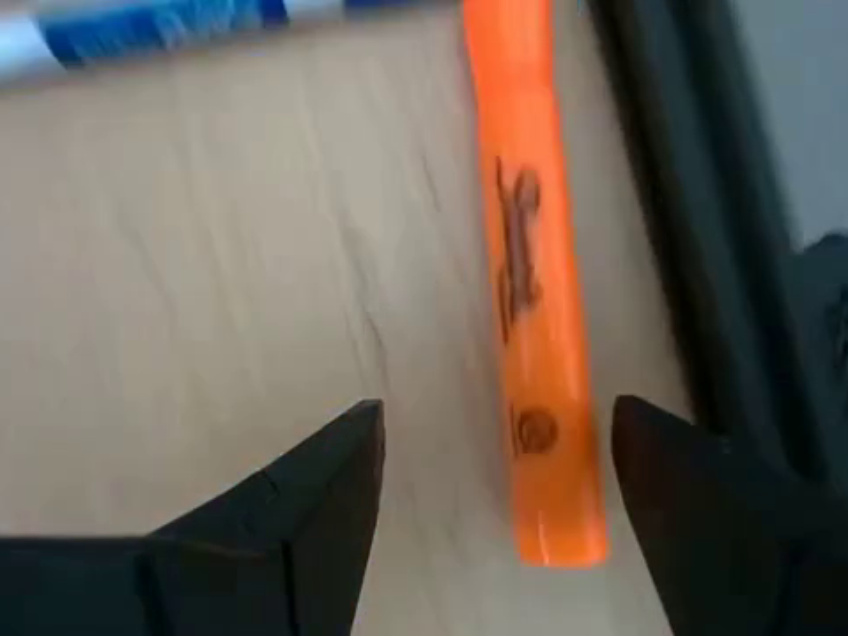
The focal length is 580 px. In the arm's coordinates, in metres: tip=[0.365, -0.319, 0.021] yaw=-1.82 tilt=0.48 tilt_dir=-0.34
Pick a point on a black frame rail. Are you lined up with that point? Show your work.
Black frame rail: pixel (701, 266)
Spot straight below the gripper: (482, 416)
Error right in the image ~ 0.044 m
Error up in the image ~ 0.031 m
Image right, in the arm's axes = (cos(yaw), sin(yaw)) = (cos(-1.82), sin(-1.82)) = (-0.247, -0.969)
Image up, in the arm's axes = (-sin(yaw), cos(yaw)) = (0.969, -0.247)
Move = error right * image right + error up * image up = 0.044 * (-0.247, -0.969) + 0.031 * (0.969, -0.247) = (0.019, -0.050) m
New position = tip + move = (0.365, -0.319) + (0.019, -0.050) = (0.384, -0.369) m
Length of the move = sqrt(0.019**2 + (-0.050)**2) = 0.053 m
Lined up (within 0.02 m)? 0.053 >= 0.02, so no
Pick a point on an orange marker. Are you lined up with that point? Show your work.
Orange marker: pixel (537, 291)
Spot straight below the gripper: (482, 416)
Error right in the image ~ 0.009 m
Error up in the image ~ 0.025 m
Image right, in the arm's axes = (cos(yaw), sin(yaw)) = (cos(-1.82), sin(-1.82)) = (-0.247, -0.969)
Image up, in the arm's axes = (-sin(yaw), cos(yaw)) = (0.969, -0.247)
Move = error right * image right + error up * image up = 0.009 * (-0.247, -0.969) + 0.025 * (0.969, -0.247) = (0.022, -0.015) m
New position = tip + move = (0.365, -0.319) + (0.022, -0.015) = (0.387, -0.334) m
Length of the move = sqrt(0.022**2 + (-0.015)**2) = 0.027 m
Lined up (within 0.02 m)? 0.027 >= 0.02, so no
